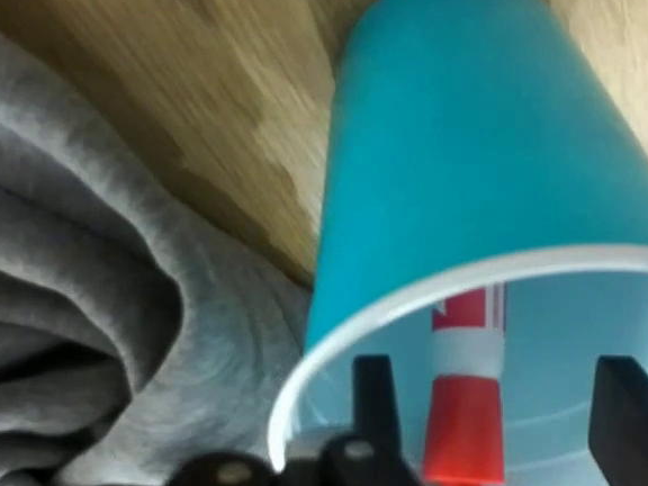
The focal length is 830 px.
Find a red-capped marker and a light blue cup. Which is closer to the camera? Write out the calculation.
Red-capped marker: at (462, 425), depth: about 18.2 cm
Light blue cup: at (493, 180), depth: about 13.3 cm
Compare the depths: 13.3 < 18.2
Answer: light blue cup
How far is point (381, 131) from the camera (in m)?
0.162
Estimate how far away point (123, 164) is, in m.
0.174
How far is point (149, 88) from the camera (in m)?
0.226
